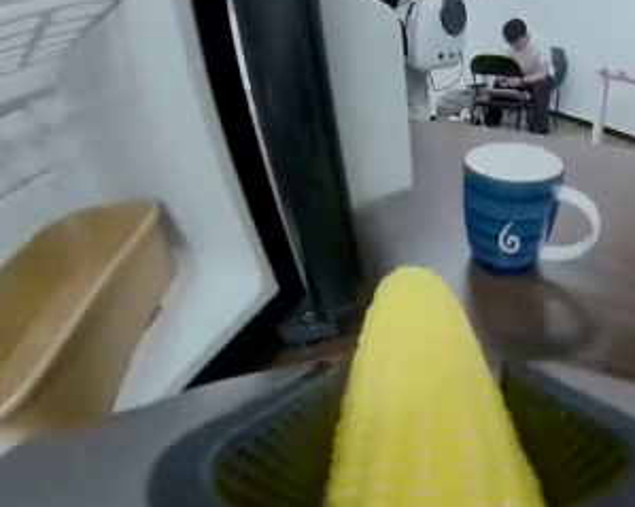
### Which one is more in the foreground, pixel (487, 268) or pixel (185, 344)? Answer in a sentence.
Depth-wise, of pixel (487, 268) and pixel (185, 344), the nearer is pixel (185, 344).

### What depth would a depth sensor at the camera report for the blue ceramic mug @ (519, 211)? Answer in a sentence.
The camera sees the blue ceramic mug @ (519, 211) at a depth of 18.3 cm.

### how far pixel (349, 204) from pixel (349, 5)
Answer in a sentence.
The distance from pixel (349, 204) to pixel (349, 5) is 11.0 cm.

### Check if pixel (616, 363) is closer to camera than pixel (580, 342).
Yes

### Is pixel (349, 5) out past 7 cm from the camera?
Yes

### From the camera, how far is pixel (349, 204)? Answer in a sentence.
The camera's distance to pixel (349, 204) comes out to 18.1 cm.

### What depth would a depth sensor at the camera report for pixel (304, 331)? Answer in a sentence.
Looking through the camera, pixel (304, 331) is about 21.8 cm away.

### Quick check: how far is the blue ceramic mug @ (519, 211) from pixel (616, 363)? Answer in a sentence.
The blue ceramic mug @ (519, 211) and pixel (616, 363) sit about 12.2 cm from each other.

